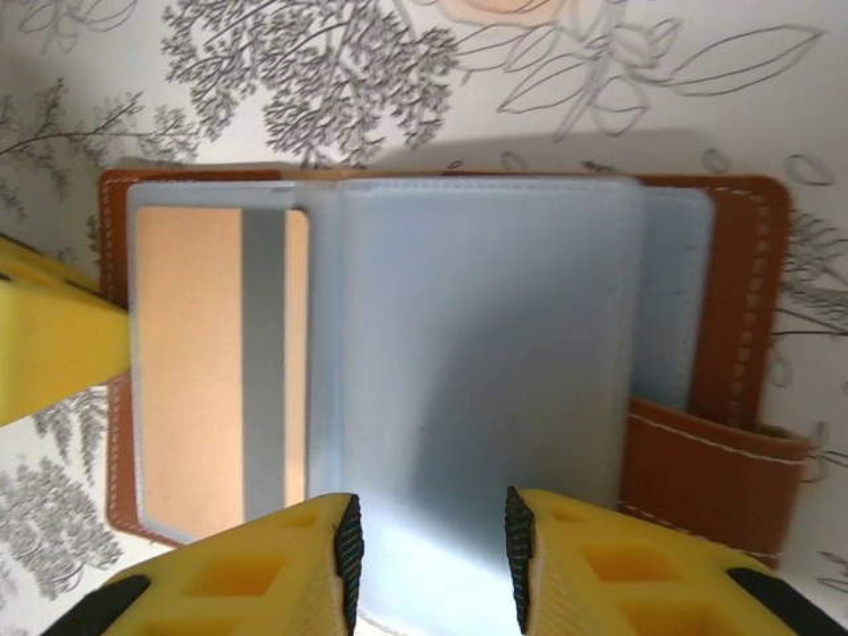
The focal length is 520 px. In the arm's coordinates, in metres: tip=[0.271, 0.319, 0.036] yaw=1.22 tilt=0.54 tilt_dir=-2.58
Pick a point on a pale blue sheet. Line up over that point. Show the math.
Pale blue sheet: at (476, 371)
Where the gripper would land: (454, 492)
Error right in the picture ≈ 0.005 m
Error up in the picture ≈ 0.024 m
Picture right, in the arm's axes = (cos(yaw), sin(yaw)) = (cos(1.22), sin(1.22)) = (0.344, 0.939)
Picture up, in the arm's axes = (-sin(yaw), cos(yaw)) = (-0.939, 0.344)
Move = error right · picture right + error up · picture up = 0.005 · (0.344, 0.939) + 0.024 · (-0.939, 0.344) = (-0.021, 0.013) m
New position = tip + move = (0.271, 0.319) + (-0.021, 0.013) = (0.250, 0.332) m
Length of the move = √((-0.021)² + 0.013²) = 0.025 m
Already lined up (within 0.02 m)? 0.025 ≥ 0.02, so no
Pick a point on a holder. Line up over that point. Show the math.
Holder: at (741, 319)
Where the gripper would land: (454, 492)
Error right in the picture ≈ 0.048 m
Error up in the picture ≈ 0.035 m
Picture right, in the arm's axes = (cos(yaw), sin(yaw)) = (cos(1.22), sin(1.22)) = (0.344, 0.939)
Picture up, in the arm's axes = (-sin(yaw), cos(yaw)) = (-0.939, 0.344)
Move = error right · picture right + error up · picture up = 0.048 · (0.344, 0.939) + 0.035 · (-0.939, 0.344) = (-0.016, 0.057) m
New position = tip + move = (0.271, 0.319) + (-0.016, 0.057) = (0.255, 0.376) m
Length of the move = √((-0.016)² + 0.057²) = 0.059 m
Already lined up (within 0.02 m)? 0.059 ≥ 0.02, so no
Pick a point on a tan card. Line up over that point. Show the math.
Tan card: at (191, 358)
Where the gripper would land: (454, 492)
Error right in the picture ≈ -0.071 m
Error up in the picture ≈ 0.022 m
Picture right, in the arm's axes = (cos(yaw), sin(yaw)) = (cos(1.22), sin(1.22)) = (0.344, 0.939)
Picture up, in the arm's axes = (-sin(yaw), cos(yaw)) = (-0.939, 0.344)
Move = error right · picture right + error up · picture up = -0.071 · (0.344, 0.939) + 0.022 · (-0.939, 0.344) = (-0.045, -0.059) m
New position = tip + move = (0.271, 0.319) + (-0.045, -0.059) = (0.226, 0.260) m
Length of the move = √((-0.045)² + (-0.059)²) = 0.074 m
Already lined up (within 0.02 m)? 0.074 ≥ 0.02, so no
